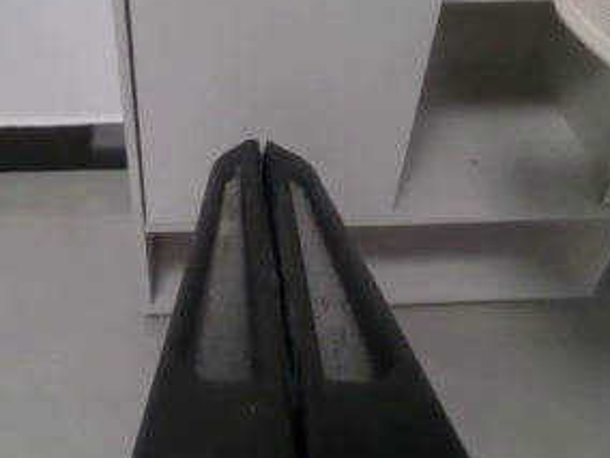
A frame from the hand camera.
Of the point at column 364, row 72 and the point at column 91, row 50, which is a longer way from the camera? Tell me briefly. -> That would be the point at column 91, row 50.
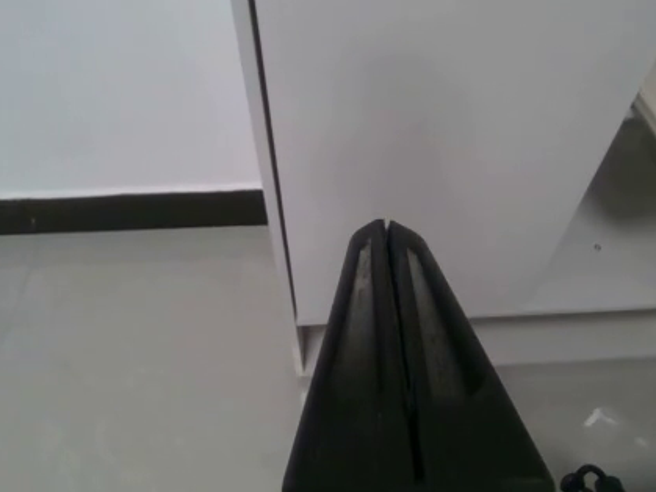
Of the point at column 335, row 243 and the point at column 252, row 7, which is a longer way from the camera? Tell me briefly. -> That would be the point at column 335, row 243.
